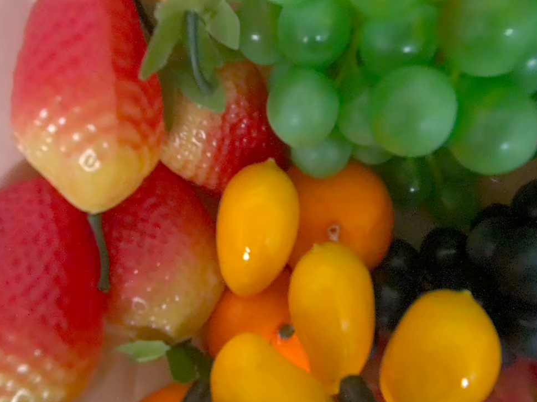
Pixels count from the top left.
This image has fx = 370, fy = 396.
<question>Is the leaf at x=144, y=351 to the right of the small yellow oval plastic fruit at x=439, y=370 or to the left of it, in the image? Answer in JSON.</question>
<answer>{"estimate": "left"}</answer>
<question>With the leaf as the reference, is the round orange at x=343, y=204 to its left or right in the image? Answer in JSON.</question>
<answer>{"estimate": "right"}</answer>
<question>What vertical direction in the picture is the round orange at x=343, y=204 from the leaf, up or down? Answer in JSON.</question>
<answer>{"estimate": "up"}</answer>
<question>Which way in the image, up or down, should the robot move the small yellow oval plastic fruit at x=439, y=370 to put it at the round orange at x=343, y=204? Answer in JSON.</question>
<answer>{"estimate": "up"}</answer>
